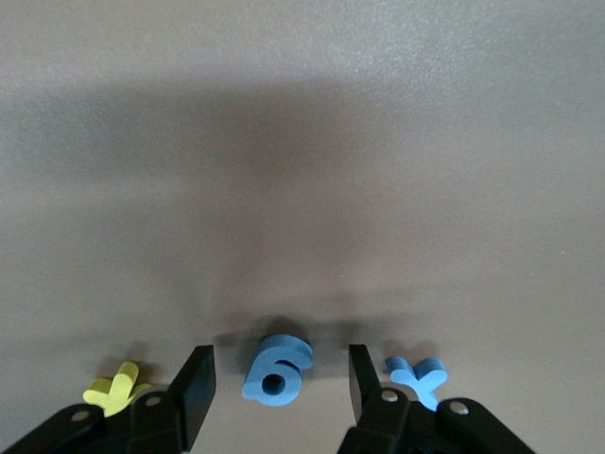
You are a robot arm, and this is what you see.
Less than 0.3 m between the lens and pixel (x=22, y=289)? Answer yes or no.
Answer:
yes
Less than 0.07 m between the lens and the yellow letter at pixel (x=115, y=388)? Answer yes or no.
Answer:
no
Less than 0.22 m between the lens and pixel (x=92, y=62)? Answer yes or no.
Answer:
yes
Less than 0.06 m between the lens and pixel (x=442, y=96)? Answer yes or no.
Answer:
no
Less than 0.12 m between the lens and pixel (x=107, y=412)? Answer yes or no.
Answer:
no
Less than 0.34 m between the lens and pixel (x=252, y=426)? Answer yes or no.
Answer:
yes
